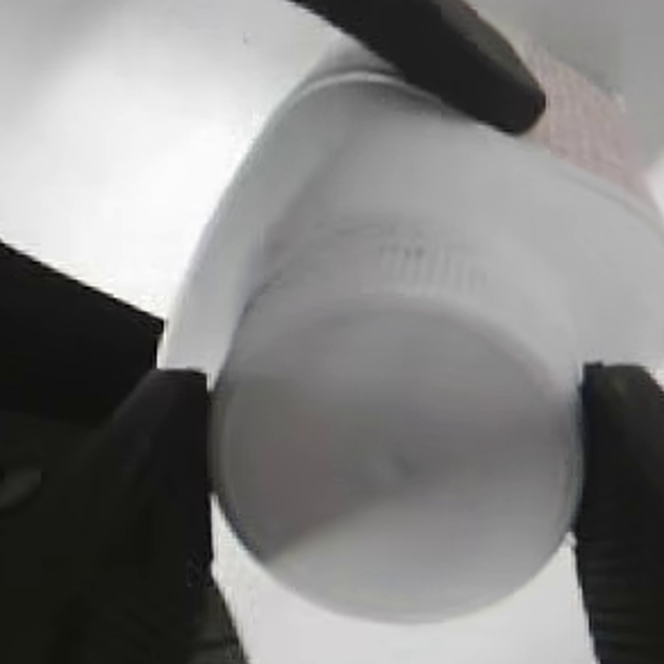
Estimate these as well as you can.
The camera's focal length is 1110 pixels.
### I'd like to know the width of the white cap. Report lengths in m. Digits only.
0.036

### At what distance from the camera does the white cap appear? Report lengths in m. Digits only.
0.114

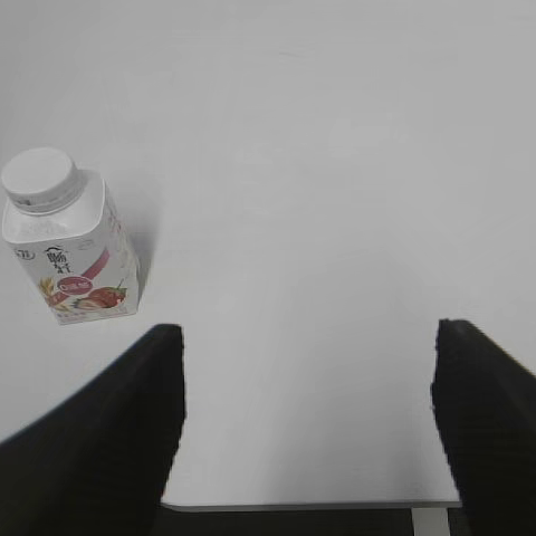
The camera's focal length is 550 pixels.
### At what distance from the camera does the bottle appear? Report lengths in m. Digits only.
0.318

